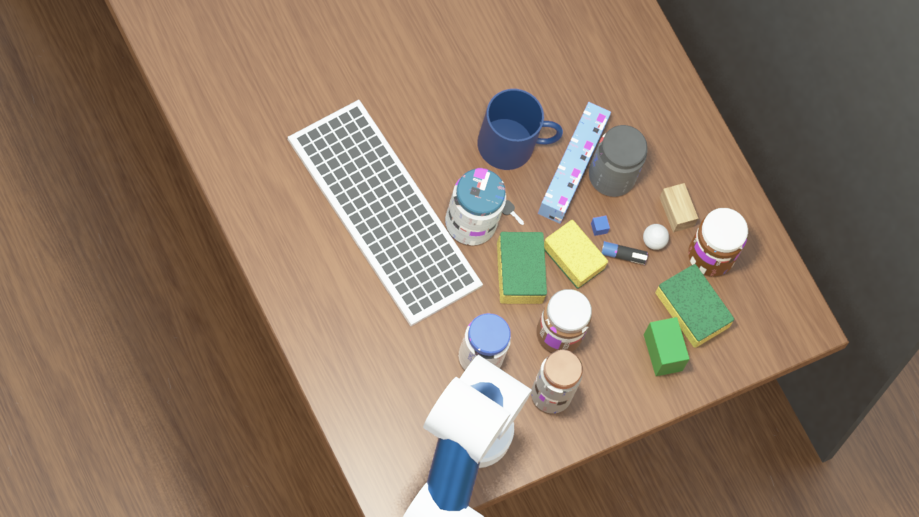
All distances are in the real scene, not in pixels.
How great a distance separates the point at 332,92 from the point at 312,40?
9.4cm

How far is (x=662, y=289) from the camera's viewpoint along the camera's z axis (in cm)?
429.6

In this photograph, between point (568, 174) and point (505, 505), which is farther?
point (505, 505)

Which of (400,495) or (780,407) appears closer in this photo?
(400,495)

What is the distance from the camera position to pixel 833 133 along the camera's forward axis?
14.849 ft

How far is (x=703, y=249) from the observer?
428.1cm

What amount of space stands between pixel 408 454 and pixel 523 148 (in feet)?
1.674

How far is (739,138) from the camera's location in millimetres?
4891

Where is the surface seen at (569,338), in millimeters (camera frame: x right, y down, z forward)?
(165, 120, 4201)

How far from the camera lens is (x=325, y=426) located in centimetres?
417.9

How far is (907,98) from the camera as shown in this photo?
4.235m

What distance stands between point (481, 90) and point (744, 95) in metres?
0.587

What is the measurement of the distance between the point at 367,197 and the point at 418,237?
0.329 ft

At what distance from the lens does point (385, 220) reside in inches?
169.23

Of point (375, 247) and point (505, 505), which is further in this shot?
point (505, 505)

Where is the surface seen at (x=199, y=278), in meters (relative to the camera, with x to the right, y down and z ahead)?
(-0.473, 0.036, 5.096)

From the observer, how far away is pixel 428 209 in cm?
431.8
